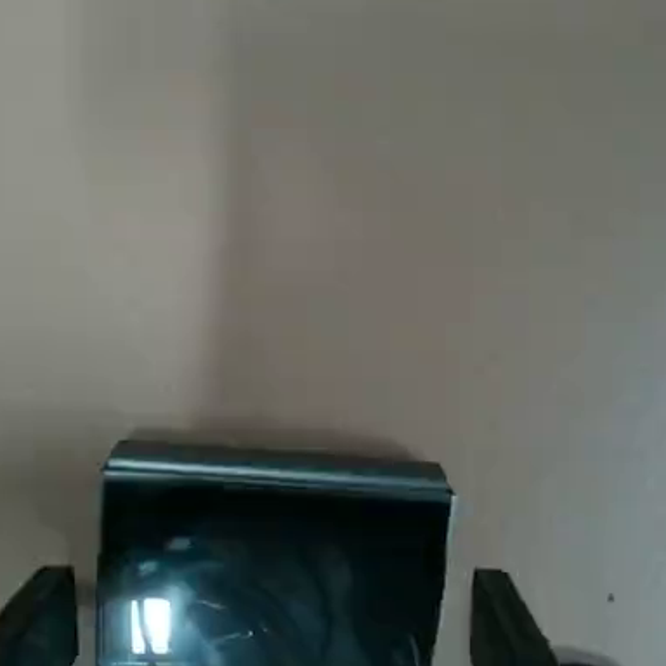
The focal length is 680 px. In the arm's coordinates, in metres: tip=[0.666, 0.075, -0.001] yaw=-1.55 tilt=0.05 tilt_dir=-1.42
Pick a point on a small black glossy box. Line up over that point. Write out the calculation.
Small black glossy box: at (262, 602)
Going straight down, the gripper lands at: (277, 578)
Error right in the picture ≈ -0.002 m
Error up in the picture ≈ 0.006 m, ignoring height (the point only appears below the landing spot because of the viewpoint)
Picture right, in the arm's axes = (cos(yaw), sin(yaw)) = (cos(-1.55), sin(-1.55)) = (0.021, -1.000)
Picture up, in the arm's axes = (-sin(yaw), cos(yaw)) = (1.000, 0.021)
Move = error right × picture right + error up × picture up = -0.002 × (0.021, -1.000) + 0.006 × (1.000, 0.021) = (0.006, 0.002) m
Goal = tip + move = (0.666, 0.075) + (0.006, 0.002) = (0.672, 0.077) m
Distance to move = √(0.006² + 0.002²) = 0.006 m
Lined up already (within 0.02 m)? 0.006 < 0.02, so yes
